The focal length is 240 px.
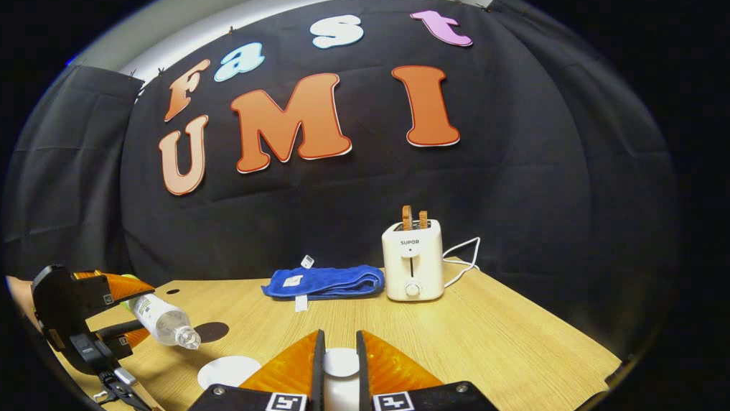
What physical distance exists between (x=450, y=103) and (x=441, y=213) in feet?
1.165

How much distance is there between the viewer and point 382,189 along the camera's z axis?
24.01 inches

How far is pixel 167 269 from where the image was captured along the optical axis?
646 millimetres

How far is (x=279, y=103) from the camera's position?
0.605m

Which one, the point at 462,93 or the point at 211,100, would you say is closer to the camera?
the point at 462,93

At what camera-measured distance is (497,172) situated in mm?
560

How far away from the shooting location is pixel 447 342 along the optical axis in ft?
0.830

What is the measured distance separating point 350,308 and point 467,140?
0.555 m

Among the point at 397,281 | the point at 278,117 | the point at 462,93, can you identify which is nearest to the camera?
the point at 397,281

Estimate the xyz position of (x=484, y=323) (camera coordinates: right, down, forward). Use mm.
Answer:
(194, 197, 278)

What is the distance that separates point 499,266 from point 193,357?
77.7cm

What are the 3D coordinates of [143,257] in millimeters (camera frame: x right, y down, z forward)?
(-977, 227, 637)

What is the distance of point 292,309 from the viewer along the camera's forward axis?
428mm

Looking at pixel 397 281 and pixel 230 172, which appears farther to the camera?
pixel 230 172

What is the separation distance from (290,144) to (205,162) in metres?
0.319

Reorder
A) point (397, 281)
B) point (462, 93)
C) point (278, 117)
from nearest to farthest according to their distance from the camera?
1. point (397, 281)
2. point (462, 93)
3. point (278, 117)

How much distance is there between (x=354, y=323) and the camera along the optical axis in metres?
0.350

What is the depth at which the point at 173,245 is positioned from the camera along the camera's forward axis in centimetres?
64.2

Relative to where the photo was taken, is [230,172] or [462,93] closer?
[462,93]

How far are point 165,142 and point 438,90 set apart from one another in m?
0.994

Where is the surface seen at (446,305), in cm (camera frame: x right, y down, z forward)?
(15.7, 20.1, 36.8)

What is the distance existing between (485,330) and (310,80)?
79.1cm

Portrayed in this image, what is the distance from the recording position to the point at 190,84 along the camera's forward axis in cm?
63.3
